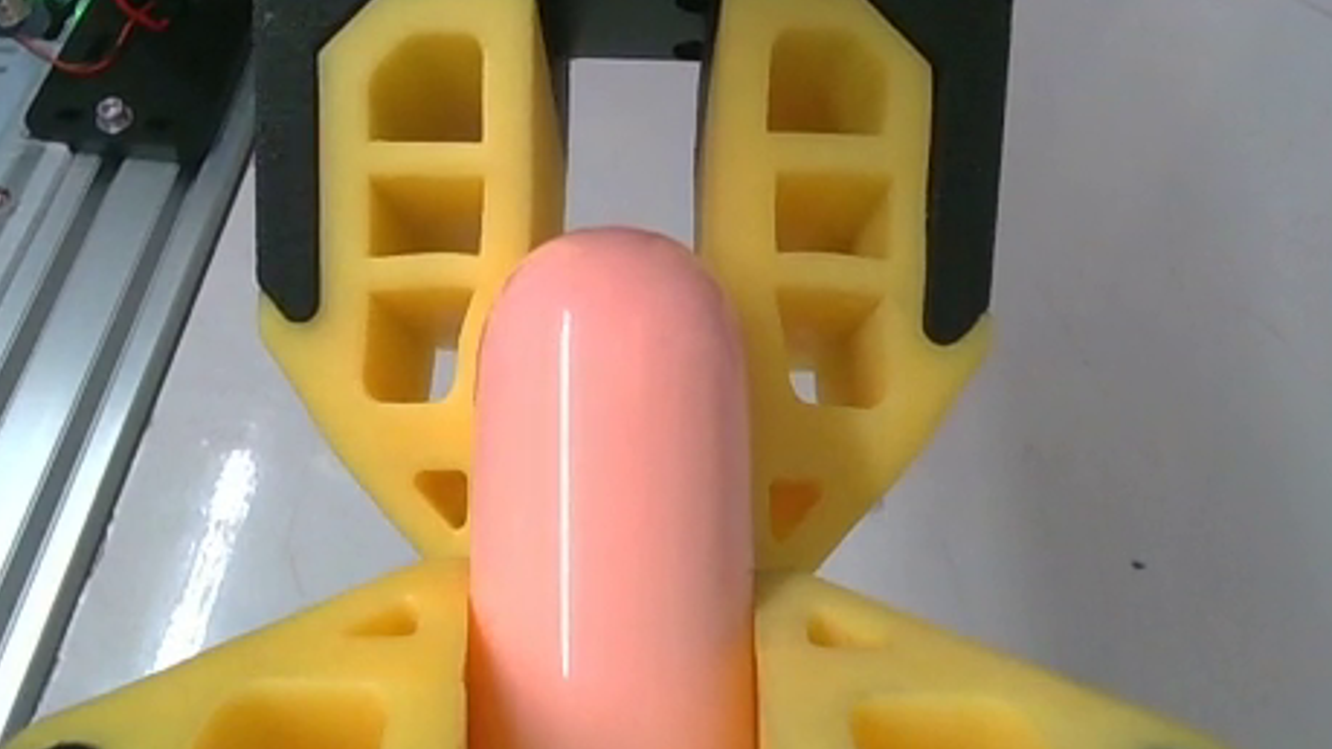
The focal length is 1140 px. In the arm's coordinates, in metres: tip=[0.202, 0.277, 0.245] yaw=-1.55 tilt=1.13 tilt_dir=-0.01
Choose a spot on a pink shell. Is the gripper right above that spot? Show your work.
Pink shell: pixel (616, 480)
Going straight down, the gripper lands at: (620, 625)
Gap right in the picture ≈ -0.002 m
Gap up in the picture ≈ 0.003 m
Picture right, in the arm's axes = (cos(yaw), sin(yaw)) = (cos(-1.55), sin(-1.55)) = (0.021, -1.000)
Picture up, in the arm's axes = (-sin(yaw), cos(yaw)) = (1.000, 0.021)
Move = gap right · picture right + gap up · picture up = -0.002 · (0.021, -1.000) + 0.003 · (1.000, 0.021) = (0.003, 0.002) m
Goal = tip + move = (0.202, 0.277) + (0.003, 0.002) = (0.205, 0.279) m
Distance to move = √(0.003² + 0.002²) = 0.004 m
Lined up (within 0.02 m)? 0.004 < 0.02, so yes
